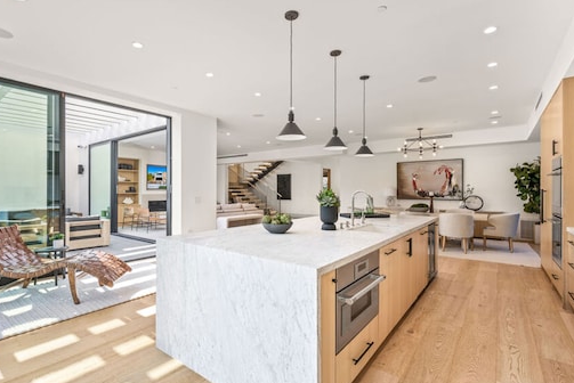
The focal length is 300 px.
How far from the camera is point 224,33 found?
293 centimetres

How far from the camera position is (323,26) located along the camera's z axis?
2.89 m

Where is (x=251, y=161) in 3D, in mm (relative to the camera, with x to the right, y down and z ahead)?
(-1459, -1188, 11859)

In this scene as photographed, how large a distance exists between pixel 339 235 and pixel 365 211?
52.2 inches

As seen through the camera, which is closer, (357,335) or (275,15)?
(357,335)

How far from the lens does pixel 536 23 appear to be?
9.93ft

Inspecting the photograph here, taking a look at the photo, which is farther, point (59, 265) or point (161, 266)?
point (59, 265)

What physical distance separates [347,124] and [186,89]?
3.97 meters

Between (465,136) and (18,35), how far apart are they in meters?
9.00

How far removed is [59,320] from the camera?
2598 mm

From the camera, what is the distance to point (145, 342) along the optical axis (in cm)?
229

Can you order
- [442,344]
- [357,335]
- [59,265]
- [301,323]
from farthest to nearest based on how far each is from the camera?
[59,265] → [442,344] → [357,335] → [301,323]

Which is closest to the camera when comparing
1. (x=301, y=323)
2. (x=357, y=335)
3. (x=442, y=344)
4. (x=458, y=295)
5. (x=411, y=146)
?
(x=301, y=323)

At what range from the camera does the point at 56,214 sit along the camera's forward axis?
3.96 m

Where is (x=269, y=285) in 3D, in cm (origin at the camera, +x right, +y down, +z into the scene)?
(-10, 49, 154)

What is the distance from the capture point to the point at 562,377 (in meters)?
2.11

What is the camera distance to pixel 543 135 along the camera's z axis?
480cm

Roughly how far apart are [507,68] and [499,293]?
2790mm

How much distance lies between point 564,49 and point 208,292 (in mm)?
4142

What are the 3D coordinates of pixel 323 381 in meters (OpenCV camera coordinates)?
(0.17, 0.93, 1.48)

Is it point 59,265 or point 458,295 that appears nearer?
point 59,265

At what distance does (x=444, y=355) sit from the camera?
2329mm

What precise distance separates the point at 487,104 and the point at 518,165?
341 centimetres
